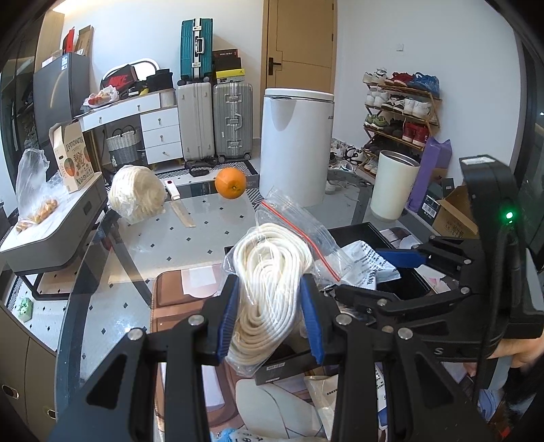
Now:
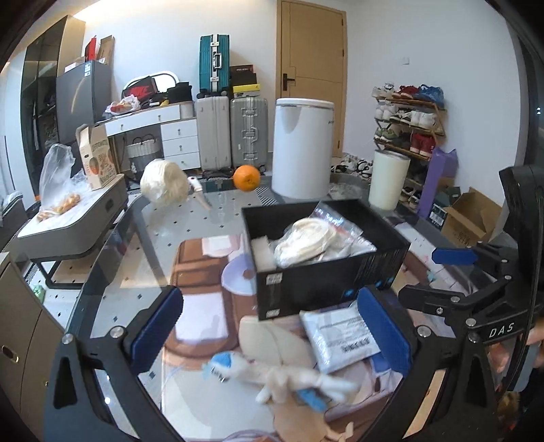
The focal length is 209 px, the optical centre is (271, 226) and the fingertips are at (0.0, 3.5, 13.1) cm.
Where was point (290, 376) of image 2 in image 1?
out of view
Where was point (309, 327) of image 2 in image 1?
[314, 393]
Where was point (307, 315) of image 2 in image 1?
[312, 380]
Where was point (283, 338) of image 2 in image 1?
[285, 402]
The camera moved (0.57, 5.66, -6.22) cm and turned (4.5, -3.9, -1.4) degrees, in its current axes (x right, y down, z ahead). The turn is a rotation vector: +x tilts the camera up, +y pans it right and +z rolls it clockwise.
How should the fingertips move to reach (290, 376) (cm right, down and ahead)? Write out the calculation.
Match in image 1: out of view, so can't triangulate
Depth ≈ 12.4 cm
Right of the camera ≈ 1.5 cm
Down from the camera ≈ 11.0 cm
Offset = (right, down, depth) - fingertips = (1.5, 11.0, 12.4) - (0.0, 3.5, 13.1) = (1.5, 7.5, -0.7) cm
If I closed now, would that point be between the fingertips? no
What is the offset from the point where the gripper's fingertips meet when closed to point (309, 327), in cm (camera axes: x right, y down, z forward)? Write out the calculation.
Match in image 1: (314, 393)
Lens distortion: too large to triangulate
Depth ≈ 17.9 cm
Right of the camera ≈ 3.6 cm
Down from the camera ≈ 9.6 cm
Offset = (right, down, depth) - fingertips = (3.6, 9.6, 17.9) - (0.0, 3.5, 13.1) = (3.6, 6.1, 4.8) cm
If I closed now, would that point be between the fingertips? no
